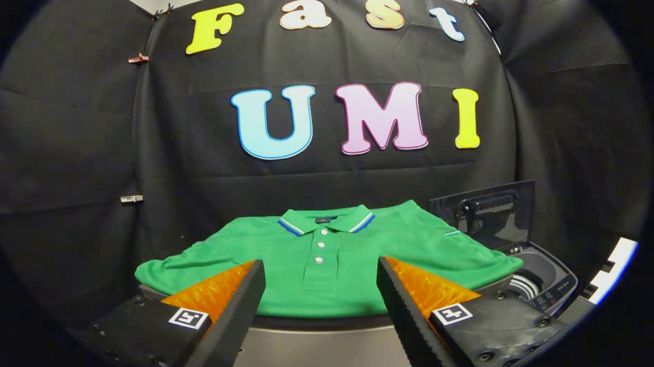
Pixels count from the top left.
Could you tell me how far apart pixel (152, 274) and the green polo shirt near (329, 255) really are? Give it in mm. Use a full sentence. The green polo shirt near (329, 255) lies at a distance from pixel (152, 274) of about 216 mm.
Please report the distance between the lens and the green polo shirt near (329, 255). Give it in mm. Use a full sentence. The camera is separated from the green polo shirt near (329, 255) by 264 mm.
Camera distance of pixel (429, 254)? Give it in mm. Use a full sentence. The depth at pixel (429, 254) is 232 mm.
